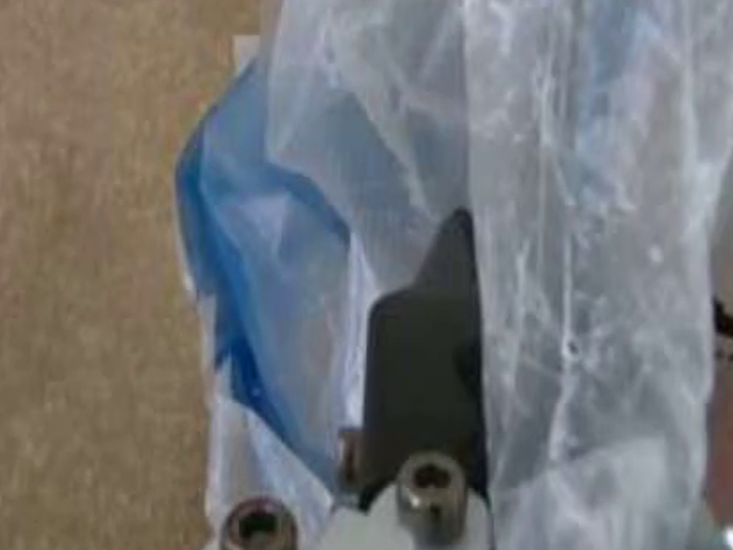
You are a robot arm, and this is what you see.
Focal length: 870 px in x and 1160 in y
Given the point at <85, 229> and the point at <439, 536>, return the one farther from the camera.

point at <85, 229>

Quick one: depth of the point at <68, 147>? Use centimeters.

47.7

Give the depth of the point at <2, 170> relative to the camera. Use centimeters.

46.3

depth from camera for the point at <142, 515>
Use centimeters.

41.5

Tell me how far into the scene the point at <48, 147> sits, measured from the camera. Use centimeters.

47.4

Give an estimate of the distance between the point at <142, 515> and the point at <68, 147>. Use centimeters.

16.1

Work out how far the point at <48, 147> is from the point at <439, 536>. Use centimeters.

42.4

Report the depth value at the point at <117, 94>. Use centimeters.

49.6

